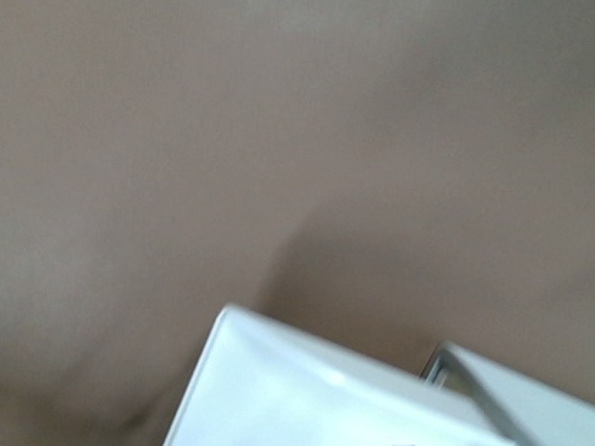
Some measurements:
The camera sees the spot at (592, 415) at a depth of 41.7 centimeters.
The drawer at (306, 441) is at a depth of 37.0 centimeters.
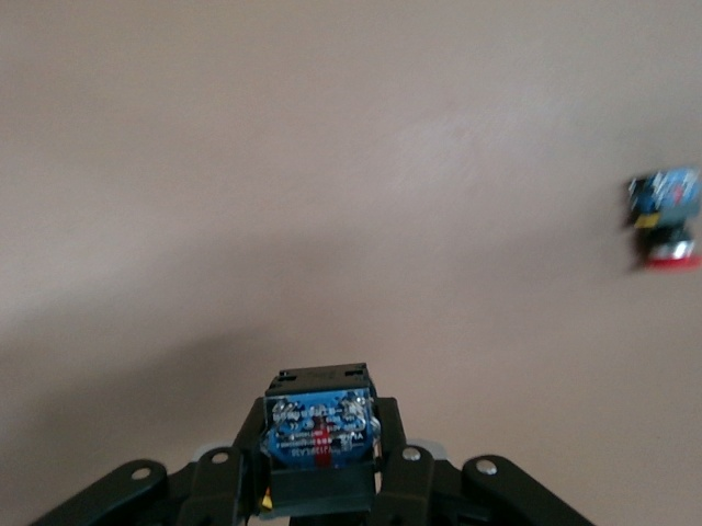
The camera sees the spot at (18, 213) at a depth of 33.0 centimeters.
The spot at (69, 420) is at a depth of 35.2 centimeters.
